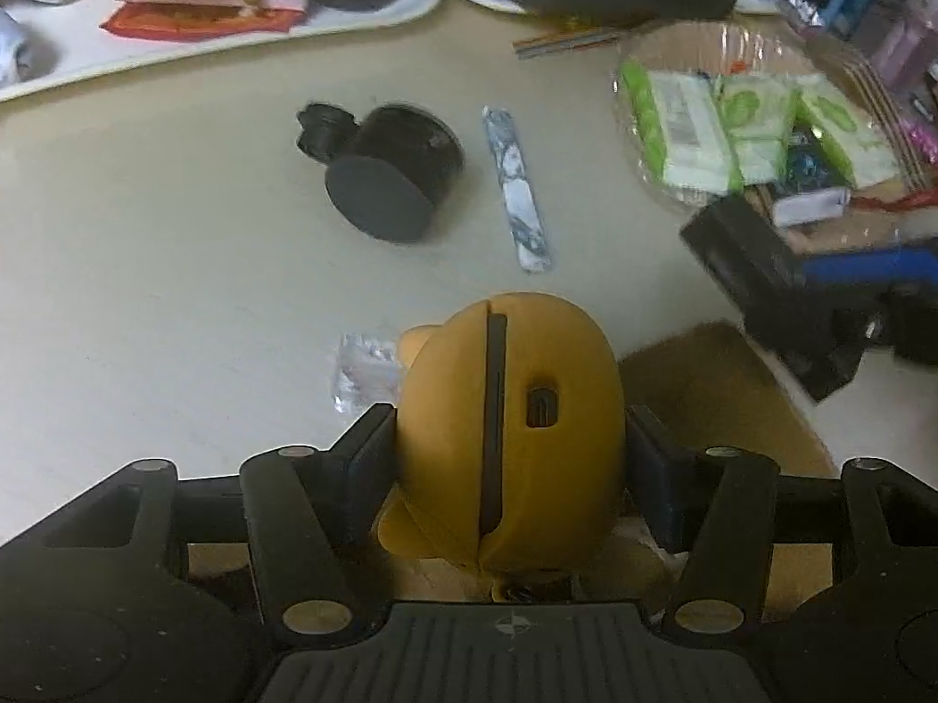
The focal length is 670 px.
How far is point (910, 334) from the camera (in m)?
0.144
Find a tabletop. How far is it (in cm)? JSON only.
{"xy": [72, 282], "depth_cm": 27.1}
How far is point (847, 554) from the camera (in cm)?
7.4
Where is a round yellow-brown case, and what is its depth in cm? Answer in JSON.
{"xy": [514, 434], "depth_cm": 12.8}
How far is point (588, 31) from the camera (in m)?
0.478
